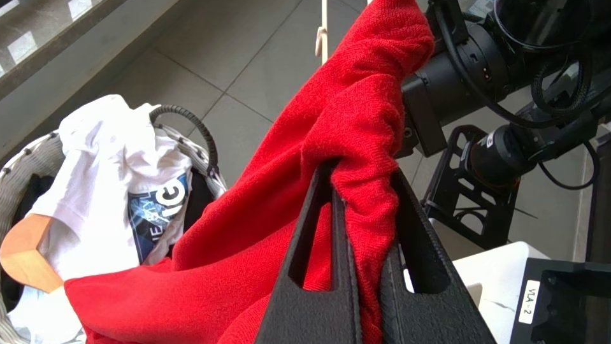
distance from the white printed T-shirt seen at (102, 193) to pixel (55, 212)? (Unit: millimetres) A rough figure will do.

About 66 millimeters, straight-line.

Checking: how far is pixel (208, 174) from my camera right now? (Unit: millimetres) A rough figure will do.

Estimated at 701 millimeters.

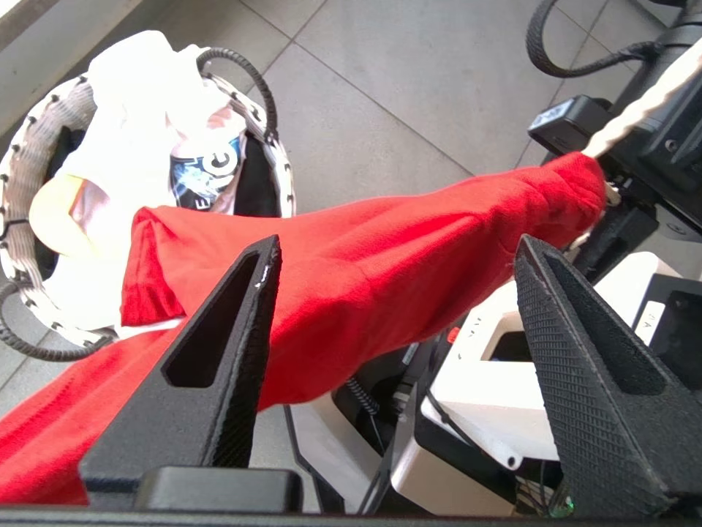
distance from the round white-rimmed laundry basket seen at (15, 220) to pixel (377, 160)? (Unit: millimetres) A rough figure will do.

About 713 millimeters, straight-line.

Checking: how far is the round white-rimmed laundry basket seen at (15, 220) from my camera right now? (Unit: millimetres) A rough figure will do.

Estimated at 569 millimeters.

